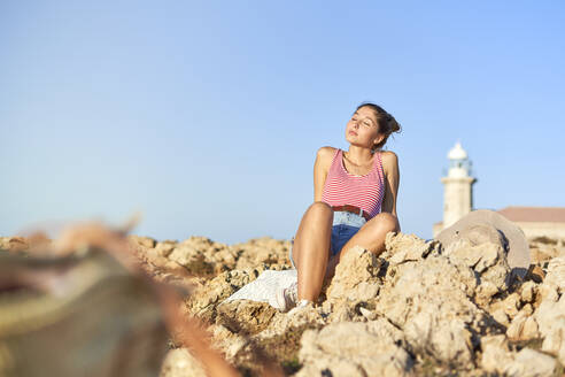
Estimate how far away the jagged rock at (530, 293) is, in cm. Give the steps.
Opposite edges: (529, 281), (529, 302)
Physical size: about 13.3 cm
Size in the image = 302 - 281 = 21 px
Focal length: about 560 px
Distance = focal length * physical size / size in the image = 560 * 13.3 / 21 = 354.7 cm
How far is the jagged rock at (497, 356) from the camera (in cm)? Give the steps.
Opposite edges: (499, 334), (499, 373)
Physical size: about 16.6 cm
Size in the image = 373 - 334 = 39 px
Distance = focal length * physical size / size in the image = 560 * 16.6 / 39 = 238.4 cm
